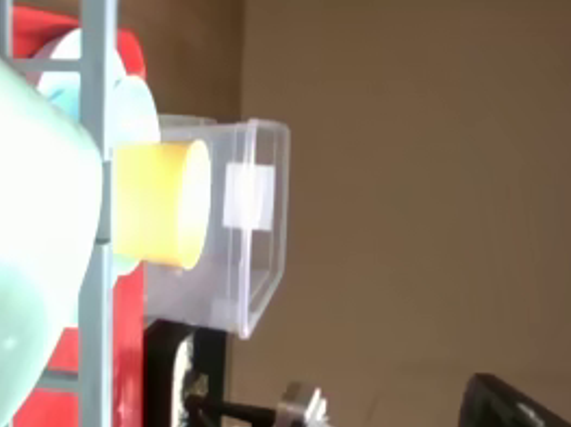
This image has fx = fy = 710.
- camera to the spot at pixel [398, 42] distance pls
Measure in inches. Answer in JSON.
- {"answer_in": 39.4}
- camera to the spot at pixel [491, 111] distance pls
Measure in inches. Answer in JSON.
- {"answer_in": 39.5}
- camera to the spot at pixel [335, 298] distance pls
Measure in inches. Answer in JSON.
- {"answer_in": 41.7}
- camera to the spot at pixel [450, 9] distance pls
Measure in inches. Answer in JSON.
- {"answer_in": 38.9}
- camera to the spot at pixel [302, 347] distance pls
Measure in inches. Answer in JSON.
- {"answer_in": 42.4}
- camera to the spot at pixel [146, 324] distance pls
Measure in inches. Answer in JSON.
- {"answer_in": 24.2}
